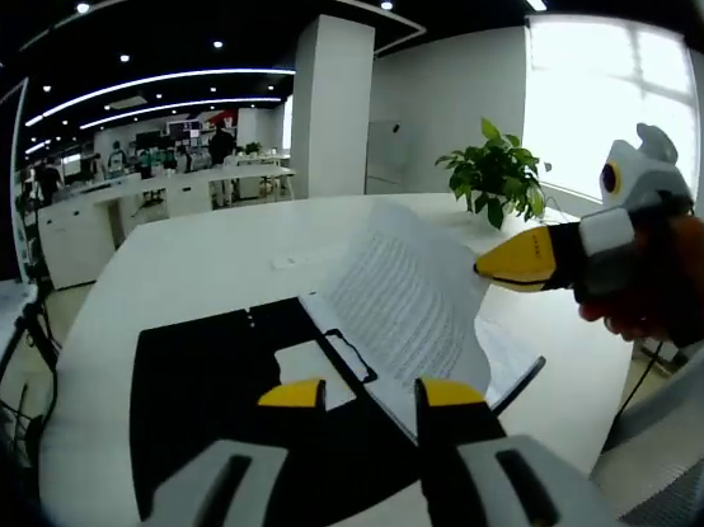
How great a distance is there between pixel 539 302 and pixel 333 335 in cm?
38.4

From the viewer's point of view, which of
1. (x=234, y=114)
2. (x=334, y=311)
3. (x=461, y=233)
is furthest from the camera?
(x=234, y=114)

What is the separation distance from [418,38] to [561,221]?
328.7 centimetres

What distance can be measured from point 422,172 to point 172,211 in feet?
9.061

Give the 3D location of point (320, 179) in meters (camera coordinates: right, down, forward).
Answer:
(-0.352, -0.924, 2.846)

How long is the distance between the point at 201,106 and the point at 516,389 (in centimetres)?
756.8

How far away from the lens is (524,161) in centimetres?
71.3

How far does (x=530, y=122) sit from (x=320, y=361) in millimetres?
2691

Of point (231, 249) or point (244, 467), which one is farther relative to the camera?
point (231, 249)

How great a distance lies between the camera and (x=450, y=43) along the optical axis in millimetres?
2284

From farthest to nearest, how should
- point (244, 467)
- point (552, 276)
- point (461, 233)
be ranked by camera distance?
point (461, 233) → point (552, 276) → point (244, 467)

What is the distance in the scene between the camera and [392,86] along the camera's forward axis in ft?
10.571

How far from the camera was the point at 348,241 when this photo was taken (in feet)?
2.180

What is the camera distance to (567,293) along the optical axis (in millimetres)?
437

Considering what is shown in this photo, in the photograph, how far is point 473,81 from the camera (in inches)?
86.61

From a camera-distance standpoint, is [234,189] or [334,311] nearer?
[334,311]

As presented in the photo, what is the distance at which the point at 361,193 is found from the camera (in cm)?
321.1

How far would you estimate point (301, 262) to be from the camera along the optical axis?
547 mm

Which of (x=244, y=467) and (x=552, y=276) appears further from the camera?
(x=552, y=276)

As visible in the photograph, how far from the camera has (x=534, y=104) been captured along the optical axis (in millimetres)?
1726

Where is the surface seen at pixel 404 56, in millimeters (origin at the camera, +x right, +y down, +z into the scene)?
(694, -2961, 2924)

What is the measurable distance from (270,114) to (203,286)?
7273 millimetres

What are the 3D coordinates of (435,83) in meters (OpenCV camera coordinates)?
(0.984, -2.222, 2.625)
